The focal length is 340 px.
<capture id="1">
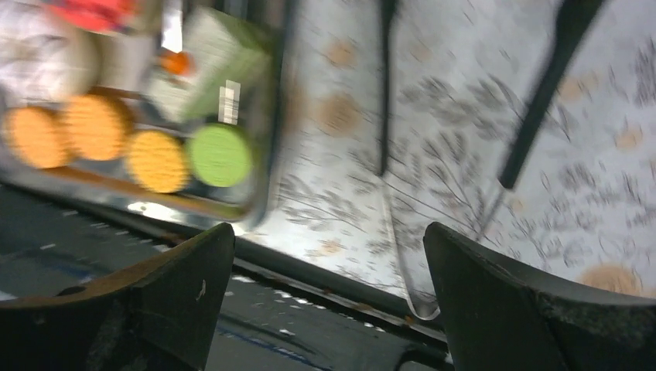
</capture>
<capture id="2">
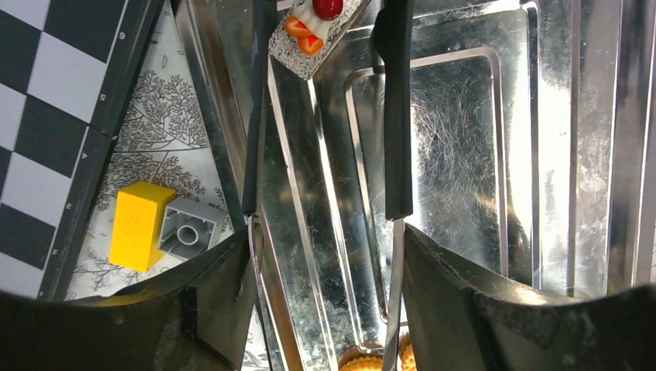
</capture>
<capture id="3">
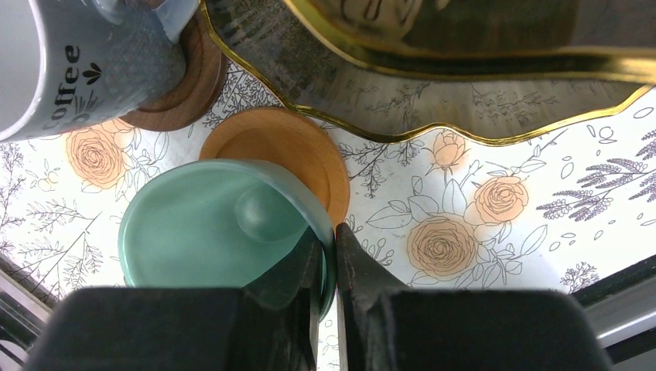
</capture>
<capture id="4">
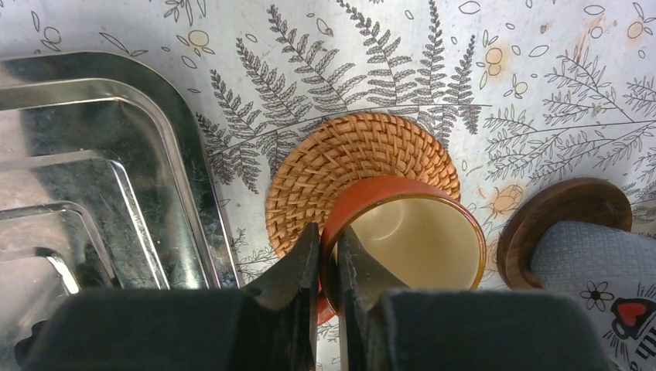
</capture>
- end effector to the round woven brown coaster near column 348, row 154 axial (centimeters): 3.9
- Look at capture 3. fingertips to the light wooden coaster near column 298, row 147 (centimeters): 5.5
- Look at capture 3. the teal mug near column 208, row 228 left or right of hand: left
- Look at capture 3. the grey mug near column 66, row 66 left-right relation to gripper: left
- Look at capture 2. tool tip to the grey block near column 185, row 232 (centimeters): 10.7
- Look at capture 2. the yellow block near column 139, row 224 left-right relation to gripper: left
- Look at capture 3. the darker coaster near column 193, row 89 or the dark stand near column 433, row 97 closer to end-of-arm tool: dark stand
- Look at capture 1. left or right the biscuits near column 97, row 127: left
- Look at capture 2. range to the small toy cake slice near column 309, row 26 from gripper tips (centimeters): 9.2
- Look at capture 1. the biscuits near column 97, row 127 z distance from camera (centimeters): 23.9
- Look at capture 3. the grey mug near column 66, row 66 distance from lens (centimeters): 9.9
